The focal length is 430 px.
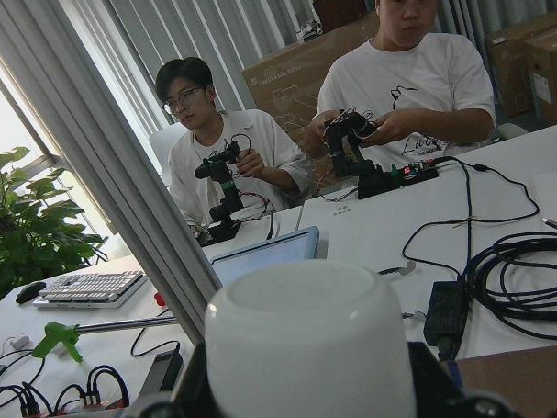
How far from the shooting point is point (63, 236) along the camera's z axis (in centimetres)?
284.7

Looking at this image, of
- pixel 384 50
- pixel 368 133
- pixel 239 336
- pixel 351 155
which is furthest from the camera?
pixel 384 50

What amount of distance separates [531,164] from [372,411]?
949 mm

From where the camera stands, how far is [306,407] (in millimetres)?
105

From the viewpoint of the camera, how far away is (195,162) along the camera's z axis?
157.7 cm

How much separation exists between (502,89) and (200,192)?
221.3cm

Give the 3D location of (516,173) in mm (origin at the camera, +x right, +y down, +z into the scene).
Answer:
(499, -75, 896)

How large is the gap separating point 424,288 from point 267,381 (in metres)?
0.67

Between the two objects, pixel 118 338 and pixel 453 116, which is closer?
pixel 118 338

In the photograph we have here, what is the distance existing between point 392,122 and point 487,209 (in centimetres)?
48.0

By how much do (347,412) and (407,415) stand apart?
0.03 metres

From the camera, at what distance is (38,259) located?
266.7cm

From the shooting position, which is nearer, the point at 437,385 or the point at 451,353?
the point at 437,385

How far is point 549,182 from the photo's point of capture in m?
0.82

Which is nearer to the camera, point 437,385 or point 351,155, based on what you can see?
point 437,385

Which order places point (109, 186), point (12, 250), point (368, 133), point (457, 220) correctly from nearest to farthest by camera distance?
point (109, 186)
point (457, 220)
point (368, 133)
point (12, 250)

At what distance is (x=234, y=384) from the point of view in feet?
0.37

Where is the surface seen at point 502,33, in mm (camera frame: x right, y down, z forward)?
(1457, -1141, 2770)

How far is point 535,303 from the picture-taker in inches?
23.06

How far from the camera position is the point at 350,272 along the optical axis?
0.13 m

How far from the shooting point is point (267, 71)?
2773 mm

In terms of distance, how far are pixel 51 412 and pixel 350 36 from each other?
2.50 m

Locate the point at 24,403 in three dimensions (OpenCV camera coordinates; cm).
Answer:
(-49.3, 37.8, 82.1)
